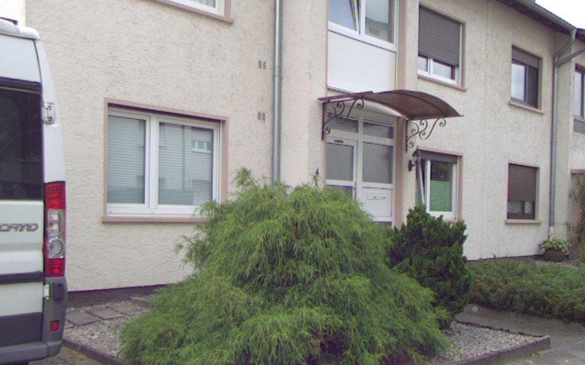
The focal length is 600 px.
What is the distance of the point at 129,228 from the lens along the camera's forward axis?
744 centimetres

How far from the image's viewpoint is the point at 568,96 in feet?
54.7

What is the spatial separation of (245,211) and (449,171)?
1017 cm

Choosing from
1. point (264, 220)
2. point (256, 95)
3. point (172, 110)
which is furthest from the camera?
point (256, 95)

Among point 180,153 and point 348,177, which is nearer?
point 180,153

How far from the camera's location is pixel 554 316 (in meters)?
7.94

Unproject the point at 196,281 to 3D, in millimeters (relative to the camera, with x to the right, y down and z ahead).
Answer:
(-721, 711, 4411)

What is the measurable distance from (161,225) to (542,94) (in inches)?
479

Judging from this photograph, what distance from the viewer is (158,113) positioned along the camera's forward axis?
7961 millimetres

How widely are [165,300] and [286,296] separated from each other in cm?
128

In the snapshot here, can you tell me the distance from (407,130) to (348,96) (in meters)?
1.68

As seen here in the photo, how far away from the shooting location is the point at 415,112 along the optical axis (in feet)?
34.5

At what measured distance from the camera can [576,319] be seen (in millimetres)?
7766

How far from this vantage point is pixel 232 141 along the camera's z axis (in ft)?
28.6

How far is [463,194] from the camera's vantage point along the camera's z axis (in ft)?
44.0

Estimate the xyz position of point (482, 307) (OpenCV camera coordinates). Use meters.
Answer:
(2.65, 1.70, 8.59)

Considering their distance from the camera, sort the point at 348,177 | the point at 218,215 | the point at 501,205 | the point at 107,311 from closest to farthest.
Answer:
the point at 218,215 < the point at 107,311 < the point at 348,177 < the point at 501,205

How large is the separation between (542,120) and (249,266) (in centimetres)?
1368

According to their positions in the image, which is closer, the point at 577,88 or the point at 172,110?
the point at 172,110

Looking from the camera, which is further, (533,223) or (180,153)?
(533,223)

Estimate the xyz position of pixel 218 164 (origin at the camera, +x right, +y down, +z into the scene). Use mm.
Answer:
(-1083, -241, 8698)

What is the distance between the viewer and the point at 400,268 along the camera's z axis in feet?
20.7

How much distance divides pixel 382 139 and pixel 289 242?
6080 mm
